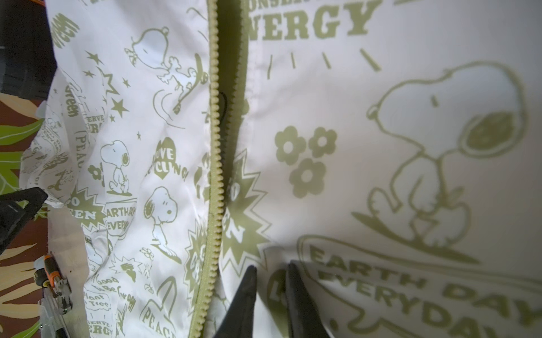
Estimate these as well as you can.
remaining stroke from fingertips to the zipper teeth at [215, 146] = 27 mm
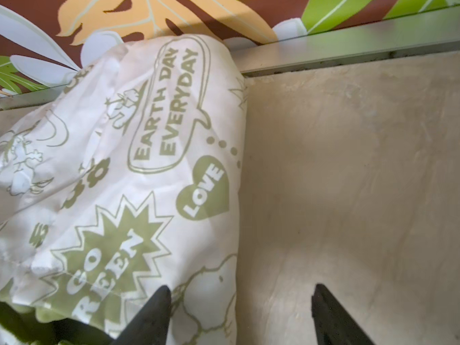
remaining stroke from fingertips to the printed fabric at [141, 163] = 40 mm
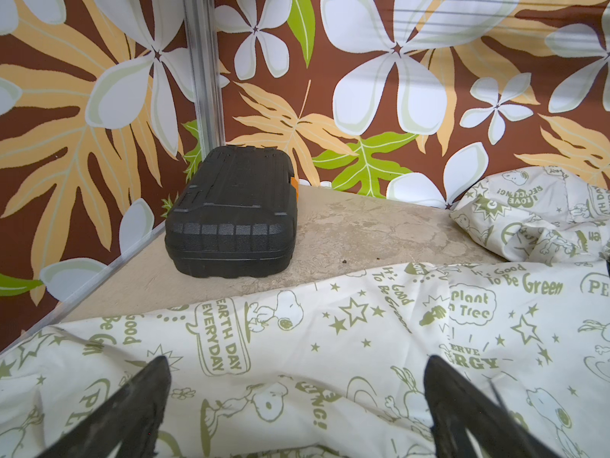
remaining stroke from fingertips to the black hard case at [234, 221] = 170 mm
